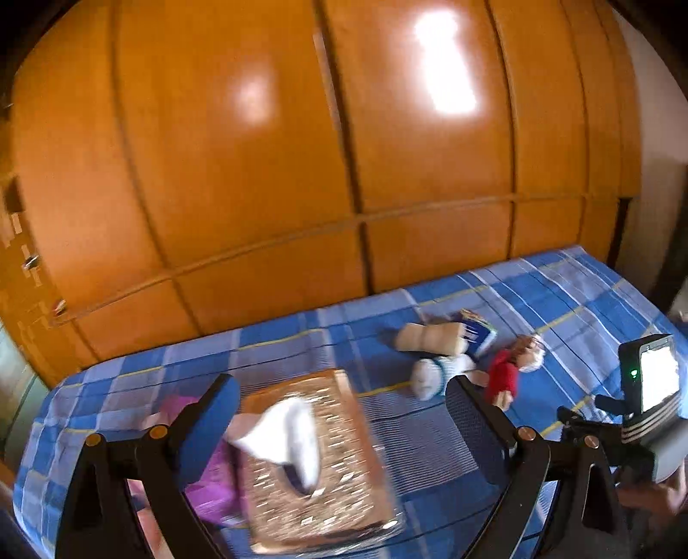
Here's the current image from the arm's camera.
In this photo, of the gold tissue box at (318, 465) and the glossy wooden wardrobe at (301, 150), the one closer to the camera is the gold tissue box.
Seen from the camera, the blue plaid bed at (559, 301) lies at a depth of 41.5 centimeters.
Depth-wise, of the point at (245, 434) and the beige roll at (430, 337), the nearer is the point at (245, 434).
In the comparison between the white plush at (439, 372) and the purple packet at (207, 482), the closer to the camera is the purple packet.
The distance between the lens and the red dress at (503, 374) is 28.8 centimeters.
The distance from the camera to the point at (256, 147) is 36.2 centimeters.
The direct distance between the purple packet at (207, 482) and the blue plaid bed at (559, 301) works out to 63.9 centimeters.
